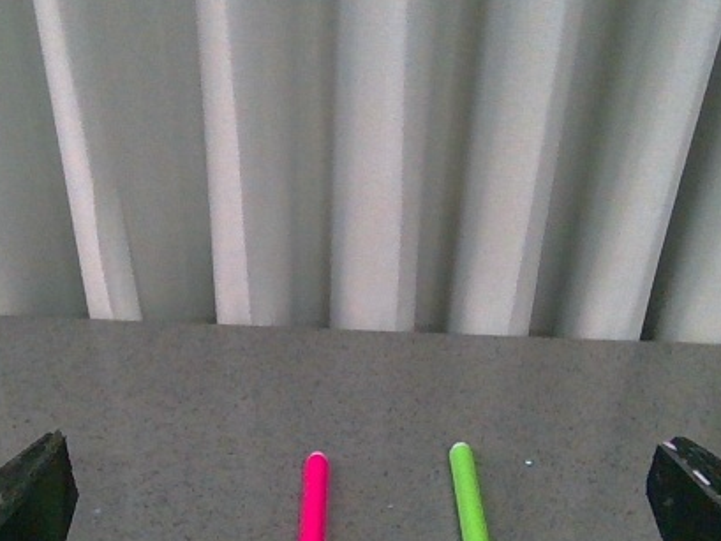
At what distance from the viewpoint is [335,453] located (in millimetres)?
496

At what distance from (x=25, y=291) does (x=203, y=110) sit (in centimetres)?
27.7

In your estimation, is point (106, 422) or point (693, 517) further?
point (106, 422)

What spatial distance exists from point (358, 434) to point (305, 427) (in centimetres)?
4.0

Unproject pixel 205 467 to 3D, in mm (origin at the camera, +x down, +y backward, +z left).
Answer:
(138, -476, 108)

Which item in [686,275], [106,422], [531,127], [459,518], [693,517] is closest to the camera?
[693,517]

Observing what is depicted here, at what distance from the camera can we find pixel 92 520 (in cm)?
42.6

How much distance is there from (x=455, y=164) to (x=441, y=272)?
0.104 meters

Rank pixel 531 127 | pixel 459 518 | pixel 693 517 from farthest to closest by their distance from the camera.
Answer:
pixel 531 127
pixel 459 518
pixel 693 517

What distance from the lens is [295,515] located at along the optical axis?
440 millimetres

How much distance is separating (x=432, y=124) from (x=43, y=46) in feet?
1.021

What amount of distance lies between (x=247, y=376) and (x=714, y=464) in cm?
50.9

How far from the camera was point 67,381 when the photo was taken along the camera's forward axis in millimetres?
557

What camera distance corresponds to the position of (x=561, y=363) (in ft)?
2.038

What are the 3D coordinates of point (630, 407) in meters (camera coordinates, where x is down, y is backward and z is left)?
(0.109, -0.568, -0.210)

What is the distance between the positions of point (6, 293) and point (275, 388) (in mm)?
298

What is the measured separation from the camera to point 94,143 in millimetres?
556

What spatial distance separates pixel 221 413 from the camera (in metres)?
0.532

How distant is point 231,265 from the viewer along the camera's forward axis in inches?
24.49

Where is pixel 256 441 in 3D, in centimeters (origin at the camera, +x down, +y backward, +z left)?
(12.5, -50.4, 7.6)

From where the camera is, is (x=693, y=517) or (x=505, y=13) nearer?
(x=693, y=517)

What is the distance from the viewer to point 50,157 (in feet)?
2.046

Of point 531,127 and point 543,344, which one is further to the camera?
point 543,344
